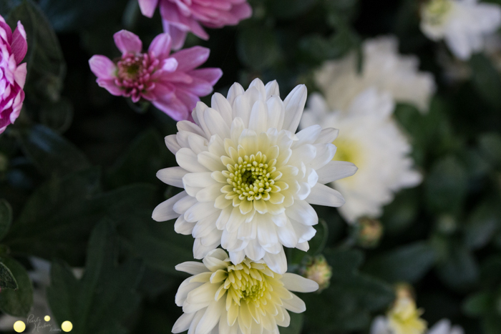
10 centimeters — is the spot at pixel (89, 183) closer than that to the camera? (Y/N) N
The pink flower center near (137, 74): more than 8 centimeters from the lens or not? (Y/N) Y
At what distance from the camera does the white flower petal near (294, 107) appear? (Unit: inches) 7.0 inches
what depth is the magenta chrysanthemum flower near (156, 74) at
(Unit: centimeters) 19.3 centimeters
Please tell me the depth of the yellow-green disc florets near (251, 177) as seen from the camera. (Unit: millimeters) 186 millimeters
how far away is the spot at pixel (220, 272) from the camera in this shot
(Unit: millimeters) 181 millimeters
